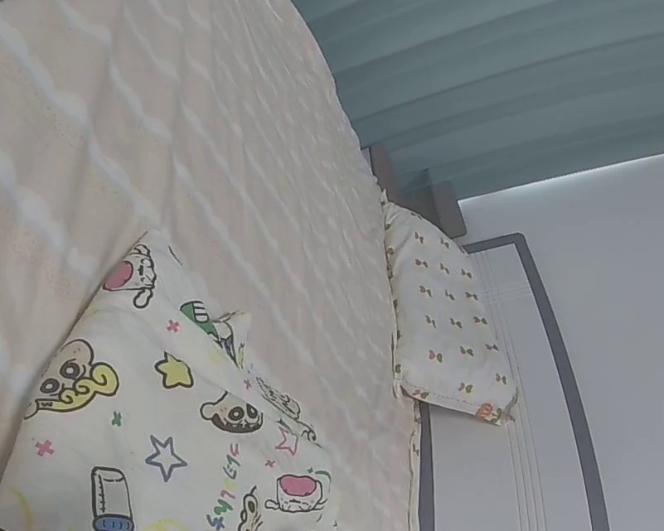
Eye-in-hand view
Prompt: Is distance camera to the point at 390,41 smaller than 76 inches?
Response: yes

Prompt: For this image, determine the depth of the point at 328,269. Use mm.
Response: roughly 683 millimetres

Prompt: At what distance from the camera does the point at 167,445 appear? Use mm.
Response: roughly 195 millimetres

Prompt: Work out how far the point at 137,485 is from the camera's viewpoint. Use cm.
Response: roughly 16.6 centimetres

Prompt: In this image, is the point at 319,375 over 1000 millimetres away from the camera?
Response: no

